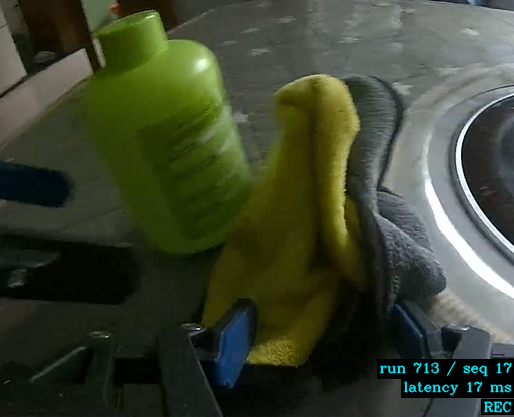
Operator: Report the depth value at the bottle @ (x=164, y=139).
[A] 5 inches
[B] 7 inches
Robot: [B] 7 inches
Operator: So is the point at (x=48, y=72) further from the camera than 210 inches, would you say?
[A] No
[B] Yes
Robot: [A] No
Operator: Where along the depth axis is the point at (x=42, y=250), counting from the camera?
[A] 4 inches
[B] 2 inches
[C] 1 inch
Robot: [A] 4 inches
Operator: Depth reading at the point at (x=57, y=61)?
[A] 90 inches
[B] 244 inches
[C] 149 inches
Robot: [C] 149 inches
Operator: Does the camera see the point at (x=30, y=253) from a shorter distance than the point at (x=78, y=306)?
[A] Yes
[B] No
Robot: [A] Yes
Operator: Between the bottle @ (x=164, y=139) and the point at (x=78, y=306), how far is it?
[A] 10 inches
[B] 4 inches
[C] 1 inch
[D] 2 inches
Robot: [B] 4 inches
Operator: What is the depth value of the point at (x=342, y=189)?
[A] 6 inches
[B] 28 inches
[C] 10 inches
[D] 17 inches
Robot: [A] 6 inches
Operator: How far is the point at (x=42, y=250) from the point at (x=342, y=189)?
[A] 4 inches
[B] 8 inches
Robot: [A] 4 inches
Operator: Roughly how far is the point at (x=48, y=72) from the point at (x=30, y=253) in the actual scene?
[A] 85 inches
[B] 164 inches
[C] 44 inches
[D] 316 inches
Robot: [B] 164 inches
